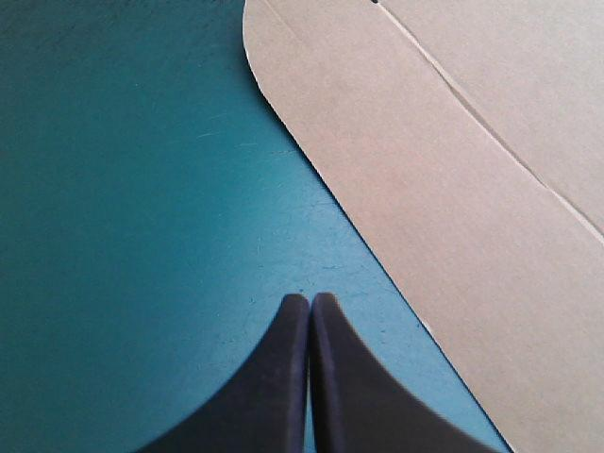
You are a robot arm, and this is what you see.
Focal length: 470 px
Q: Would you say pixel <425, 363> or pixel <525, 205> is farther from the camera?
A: pixel <525, 205>
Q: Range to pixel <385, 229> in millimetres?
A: ~279 millimeters
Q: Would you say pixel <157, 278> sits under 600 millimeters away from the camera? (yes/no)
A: yes
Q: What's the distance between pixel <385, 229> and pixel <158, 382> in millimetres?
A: ~151 millimeters
